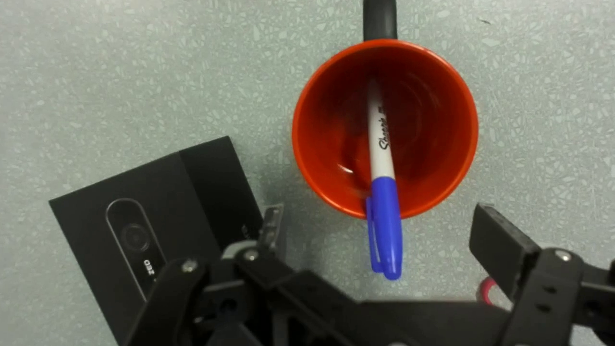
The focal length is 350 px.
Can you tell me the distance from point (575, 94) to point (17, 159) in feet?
1.445

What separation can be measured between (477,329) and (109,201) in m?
0.211

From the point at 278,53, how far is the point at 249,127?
0.193 feet

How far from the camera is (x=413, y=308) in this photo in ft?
0.305

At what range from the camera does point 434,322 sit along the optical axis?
88 mm

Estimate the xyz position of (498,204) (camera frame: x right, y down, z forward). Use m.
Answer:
(0.134, 0.021, 0.249)

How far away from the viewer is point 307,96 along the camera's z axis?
0.172m

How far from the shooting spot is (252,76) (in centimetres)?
26.1

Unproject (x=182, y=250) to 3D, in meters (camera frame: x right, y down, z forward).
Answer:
(-0.077, 0.046, 0.216)

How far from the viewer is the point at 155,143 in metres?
0.287

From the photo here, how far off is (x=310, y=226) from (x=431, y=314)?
0.190 metres

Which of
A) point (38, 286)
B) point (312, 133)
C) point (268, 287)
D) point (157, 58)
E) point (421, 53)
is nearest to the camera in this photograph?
point (268, 287)

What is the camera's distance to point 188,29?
261 mm

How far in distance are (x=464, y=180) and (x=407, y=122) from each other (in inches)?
2.35

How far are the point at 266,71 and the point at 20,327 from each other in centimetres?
36.2

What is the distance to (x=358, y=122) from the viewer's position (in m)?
0.246

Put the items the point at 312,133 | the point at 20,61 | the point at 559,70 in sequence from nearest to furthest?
the point at 312,133, the point at 559,70, the point at 20,61

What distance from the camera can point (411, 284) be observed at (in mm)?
274

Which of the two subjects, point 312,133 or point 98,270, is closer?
point 312,133

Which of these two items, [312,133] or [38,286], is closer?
[312,133]

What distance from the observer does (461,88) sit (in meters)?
0.157

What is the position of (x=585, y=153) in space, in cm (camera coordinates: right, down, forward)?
(18.3, -1.4, 23.3)
